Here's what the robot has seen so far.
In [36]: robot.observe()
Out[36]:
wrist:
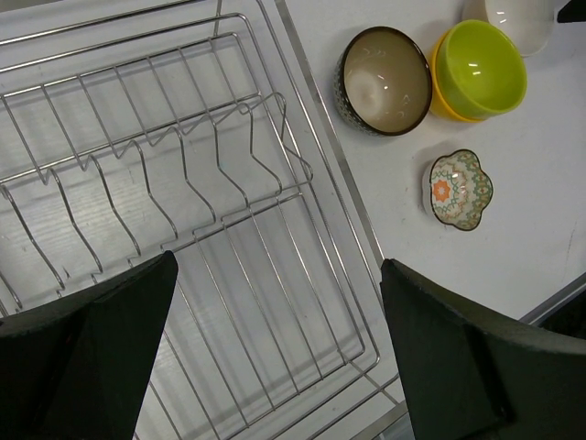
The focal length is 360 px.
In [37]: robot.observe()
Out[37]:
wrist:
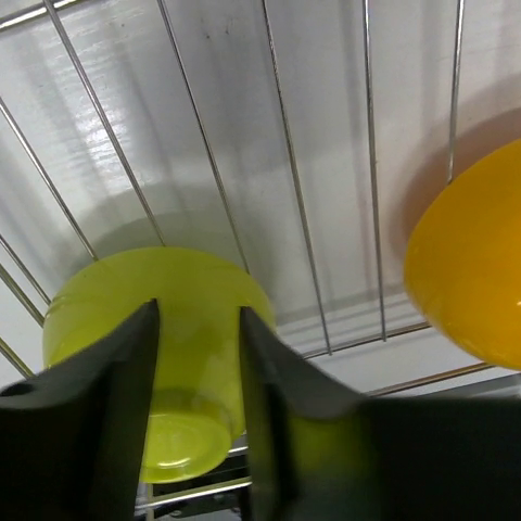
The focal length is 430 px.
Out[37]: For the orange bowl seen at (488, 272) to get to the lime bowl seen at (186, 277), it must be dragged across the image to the left.
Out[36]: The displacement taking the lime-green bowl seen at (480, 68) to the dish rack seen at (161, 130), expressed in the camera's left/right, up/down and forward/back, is 36 cm to the left, 10 cm down and 8 cm back.
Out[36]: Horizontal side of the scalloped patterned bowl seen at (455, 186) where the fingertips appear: left
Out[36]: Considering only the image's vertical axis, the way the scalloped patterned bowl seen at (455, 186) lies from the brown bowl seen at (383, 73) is down.
